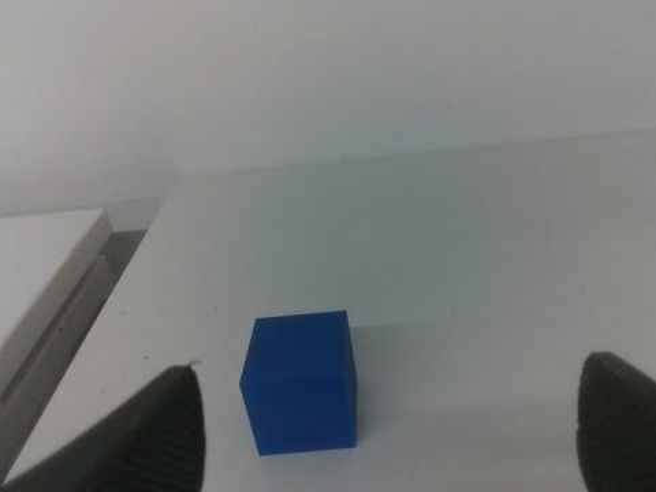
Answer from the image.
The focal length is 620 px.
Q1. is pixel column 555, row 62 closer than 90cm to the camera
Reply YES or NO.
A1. YES

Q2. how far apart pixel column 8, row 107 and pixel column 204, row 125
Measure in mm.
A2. Somewhere around 183mm.

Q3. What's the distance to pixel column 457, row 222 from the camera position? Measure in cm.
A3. 49.5cm.

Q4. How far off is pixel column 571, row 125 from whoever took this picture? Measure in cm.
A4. 59.4cm from the camera.

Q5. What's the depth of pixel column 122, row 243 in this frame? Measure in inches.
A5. That's 23.4in.

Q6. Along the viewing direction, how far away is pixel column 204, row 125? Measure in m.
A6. Roughly 0.613m.

